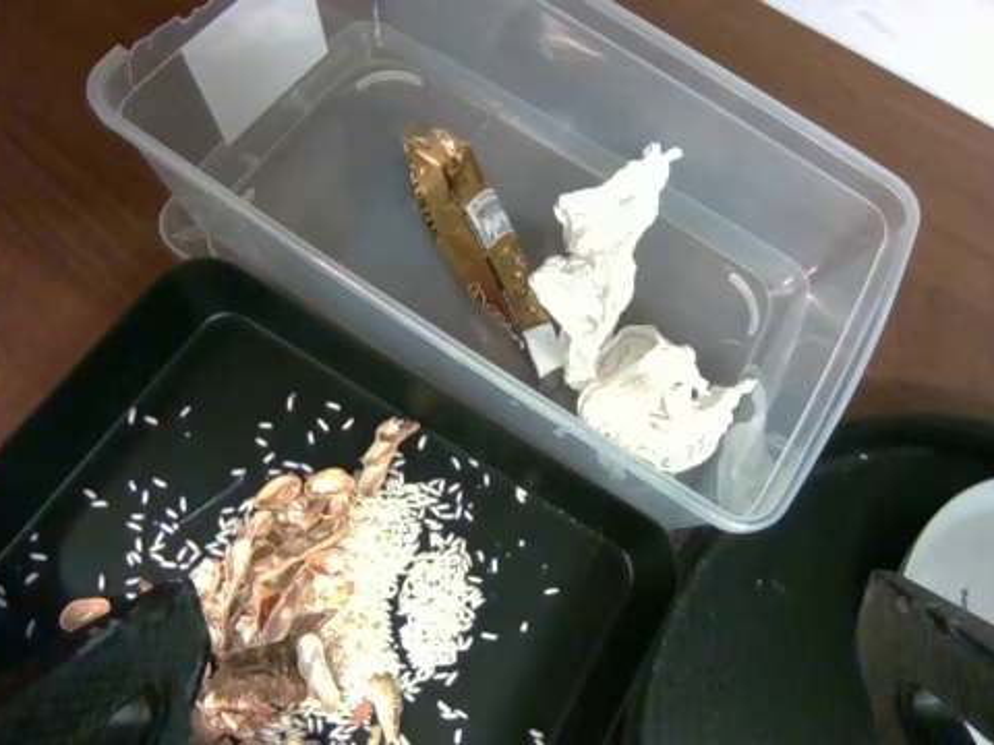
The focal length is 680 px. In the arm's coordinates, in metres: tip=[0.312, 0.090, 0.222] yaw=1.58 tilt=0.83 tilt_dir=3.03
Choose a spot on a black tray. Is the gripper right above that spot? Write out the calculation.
Black tray: pixel (216, 350)
Spot straight below the gripper: (465, 625)
Gap right in the image ~ -0.130 m
Gap up in the image ~ 0.126 m
Image right, in the arm's axes = (cos(yaw), sin(yaw)) = (cos(1.58), sin(1.58)) = (-0.009, 1.000)
Image up, in the arm's axes = (-sin(yaw), cos(yaw)) = (-1.000, -0.009)
Move = gap right * image right + gap up * image up = -0.130 * (-0.009, 1.000) + 0.126 * (-1.000, -0.009) = (-0.125, -0.131) m
New position = tip + move = (0.312, 0.090) + (-0.125, -0.131) = (0.187, -0.041) m
Length of the move = sqrt((-0.125)**2 + (-0.131)**2) = 0.181 m
Lined up (within 0.02 m)? 0.181 >= 0.02, so no
